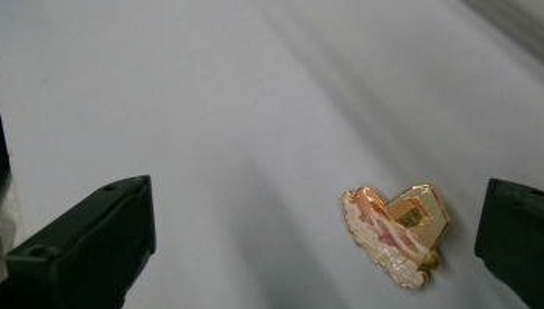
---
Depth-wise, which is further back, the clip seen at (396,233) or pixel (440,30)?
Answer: pixel (440,30)
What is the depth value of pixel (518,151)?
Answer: 11 cm
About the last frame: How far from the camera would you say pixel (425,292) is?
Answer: 11 cm
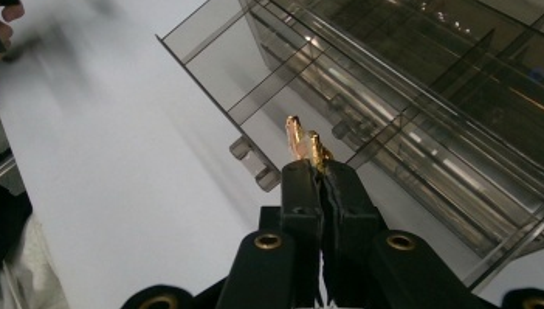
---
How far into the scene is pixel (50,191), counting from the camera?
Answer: 33 cm
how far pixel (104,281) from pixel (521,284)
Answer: 29 cm
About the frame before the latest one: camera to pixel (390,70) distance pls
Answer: 14 cm
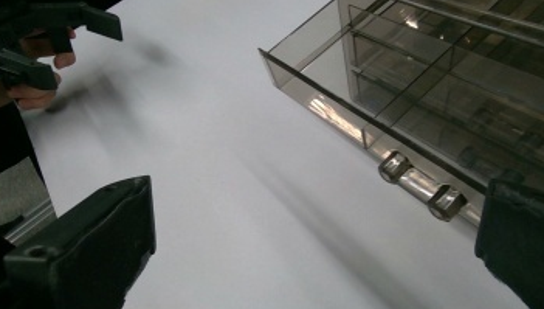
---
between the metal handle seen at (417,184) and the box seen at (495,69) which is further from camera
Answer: the box
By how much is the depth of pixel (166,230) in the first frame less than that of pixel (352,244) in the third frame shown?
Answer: 7 cm
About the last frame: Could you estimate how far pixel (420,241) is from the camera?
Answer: 20 cm
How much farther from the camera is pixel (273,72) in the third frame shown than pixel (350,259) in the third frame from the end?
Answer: 8 cm
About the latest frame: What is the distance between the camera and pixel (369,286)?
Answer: 20 cm
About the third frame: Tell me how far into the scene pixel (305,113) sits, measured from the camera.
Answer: 29 cm
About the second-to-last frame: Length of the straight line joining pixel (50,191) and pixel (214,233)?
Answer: 18 cm
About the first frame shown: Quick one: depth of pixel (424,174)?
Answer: 12 cm
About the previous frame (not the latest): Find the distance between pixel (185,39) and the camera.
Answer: 23 cm
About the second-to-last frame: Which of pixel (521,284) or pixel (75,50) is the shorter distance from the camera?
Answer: pixel (521,284)
